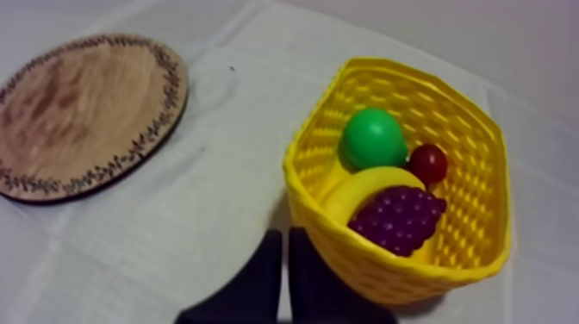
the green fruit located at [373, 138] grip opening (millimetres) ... 66
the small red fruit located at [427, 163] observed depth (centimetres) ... 34
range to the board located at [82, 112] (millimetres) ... 348
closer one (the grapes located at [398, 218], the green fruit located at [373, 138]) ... grapes
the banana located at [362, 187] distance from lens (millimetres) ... 315
